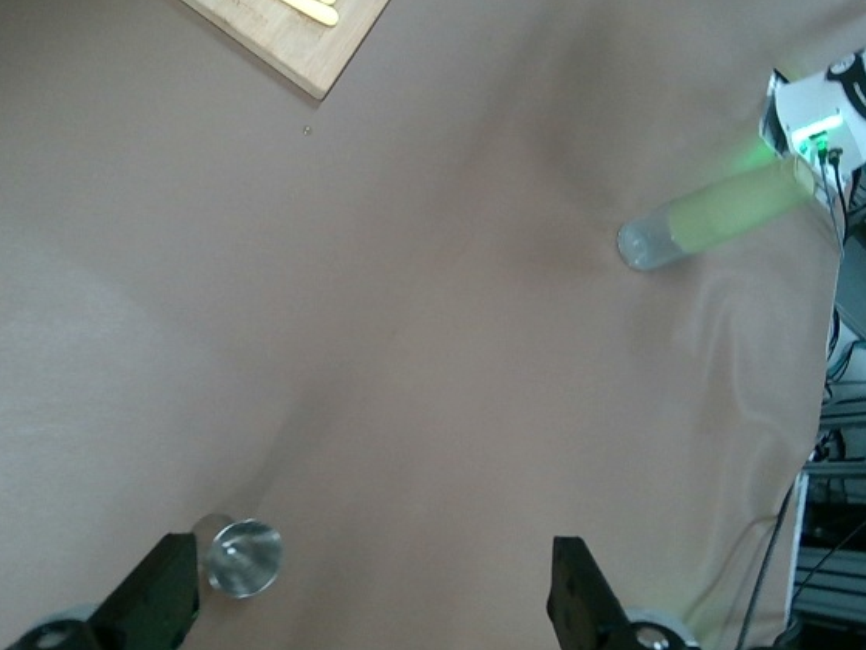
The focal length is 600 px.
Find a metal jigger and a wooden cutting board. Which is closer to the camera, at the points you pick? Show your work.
Metal jigger: at (240, 554), depth ≈ 39.1 cm
Wooden cutting board: at (364, 19), depth ≈ 66.1 cm
Depths: 39.1 < 66.1
Closer: metal jigger
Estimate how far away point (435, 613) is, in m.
0.56
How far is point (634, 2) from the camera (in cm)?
94.9
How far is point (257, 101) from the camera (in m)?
0.59
